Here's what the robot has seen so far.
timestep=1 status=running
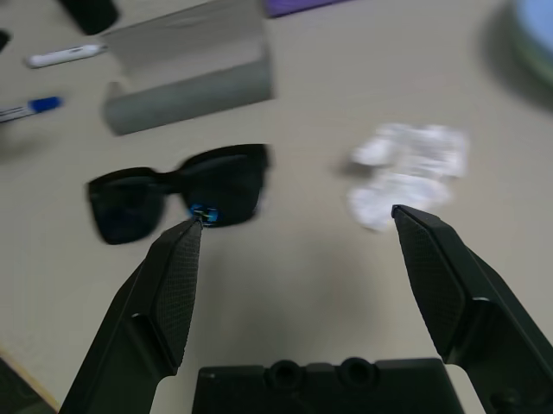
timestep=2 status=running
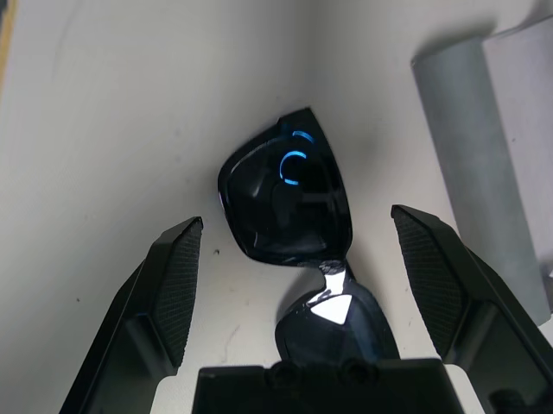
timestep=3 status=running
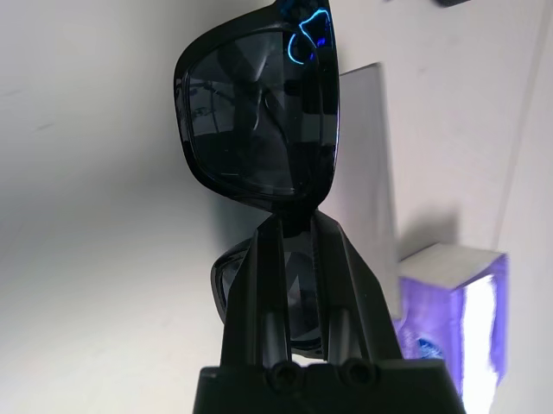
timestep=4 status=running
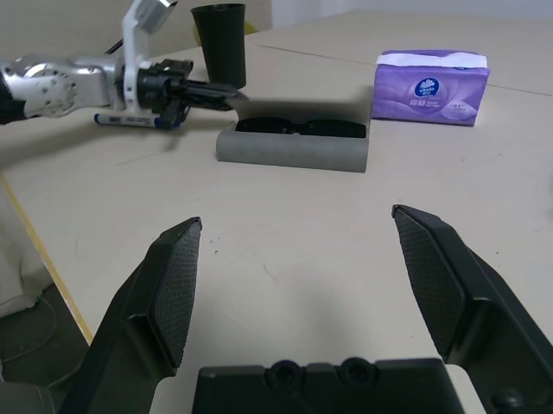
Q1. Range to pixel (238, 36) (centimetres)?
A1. Along the camera's viewing axis, pixel (238, 36) is 50.4 cm out.

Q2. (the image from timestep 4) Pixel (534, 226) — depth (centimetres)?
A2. Relative to the camera, pixel (534, 226) sits at a depth of 25.4 cm.

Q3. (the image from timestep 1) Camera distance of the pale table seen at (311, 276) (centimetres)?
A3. The estimated depth of the pale table seen at (311, 276) from the camera is 21.3 cm.

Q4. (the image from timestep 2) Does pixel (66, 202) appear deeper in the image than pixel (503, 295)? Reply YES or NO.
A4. YES

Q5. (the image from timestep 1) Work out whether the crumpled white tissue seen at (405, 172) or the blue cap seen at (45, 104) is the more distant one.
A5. Of the pair the crumpled white tissue seen at (405, 172) and the blue cap seen at (45, 104), the one farther out is the blue cap.

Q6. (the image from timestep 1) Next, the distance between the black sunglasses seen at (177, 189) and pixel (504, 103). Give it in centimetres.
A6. The distance of the black sunglasses seen at (177, 189) from pixel (504, 103) is about 25.4 cm.

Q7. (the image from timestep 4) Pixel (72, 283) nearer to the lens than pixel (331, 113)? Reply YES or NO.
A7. YES

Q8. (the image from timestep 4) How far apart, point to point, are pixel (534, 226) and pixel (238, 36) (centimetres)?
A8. The estimated distance from pixel (238, 36) to pixel (534, 226) is 44.4 cm.

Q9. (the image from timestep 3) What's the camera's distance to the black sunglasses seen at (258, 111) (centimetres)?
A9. Seen from the camera, the black sunglasses seen at (258, 111) lies at a depth of 12.0 cm.

